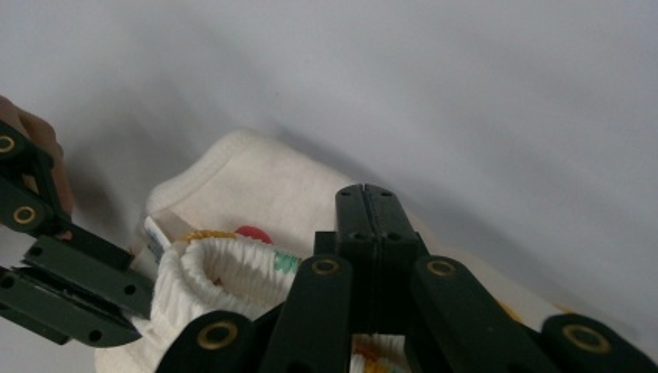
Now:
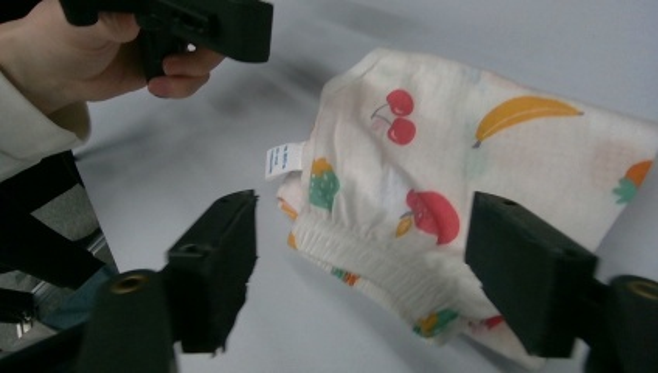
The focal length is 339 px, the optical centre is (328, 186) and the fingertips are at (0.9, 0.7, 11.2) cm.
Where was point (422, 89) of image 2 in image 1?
[288, 226]
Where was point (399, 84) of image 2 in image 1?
[253, 216]
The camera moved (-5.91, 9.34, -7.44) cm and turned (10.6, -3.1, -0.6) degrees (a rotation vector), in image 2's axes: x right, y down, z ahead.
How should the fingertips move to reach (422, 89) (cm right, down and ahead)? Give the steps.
Same point in image 1: (288, 226)
Lens distortion: small
Without the rotation = (288, 226) rotated by (-10.6, 3.1, 0.6) degrees = (305, 291)
Parallax in y = 291 − 89 = 202 px
Pixels from centre = 291 − 186 = 105 px
Depth = (focal length × move down − pixels from centre × move ahead) ÷ parallax = (339 × 9.34 − 105 × (-7.44)) ÷ 202 = (3166.26 − (-781.2)) ÷ 202 = 3947.46 ÷ 202 = 19.5 cm
Right of the camera = (x − centre x) × depth ÷ focal length = (422 − 328) × 19.5 ÷ 339 = 5.4 cm
Down from the camera = (y − centre y) × depth ÷ focal length = (89 − 186) × 19.5 ÷ 339 = -5.6 cm
Offset = (right, down, depth) − fingertips = (5.4, -5.6, 19.5) − (0.9, 0.7, 11.2) = (4.5, -6.3, 8.3) cm
Between the fingers? no
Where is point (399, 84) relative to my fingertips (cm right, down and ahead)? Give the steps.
Same point in image 1: (253, 216)
Lens distortion: small
Without the rotation = (253, 216) rotated by (-10.6, 3.1, 0.6) degrees = (269, 280)
Parallax in y = 280 − 84 = 196 px
Pixels from centre = 280 − 186 = 94 px
Depth = (focal length × move down − pixels from centre × move ahead) ÷ parallax = (339 × 9.34 − 94 × (-7.44)) ÷ 196 = (3166.26 − (-699.36)) ÷ 196 = 3865.62 ÷ 196 = 19.7 cm
Right of the camera = (x − centre x) × depth ÷ focal length = (399 − 328) × 19.7 ÷ 339 = 4.1 cm
Down from the camera = (y − centre y) × depth ÷ focal length = (84 − 186) × 19.7 ÷ 339 = -5.9 cm
Offset = (right, down, depth) − fingertips = (4.1, -5.9, 19.7) − (0.9, 0.7, 11.2) = (3.2, -6.6, 8.5) cm
Between the fingers? no
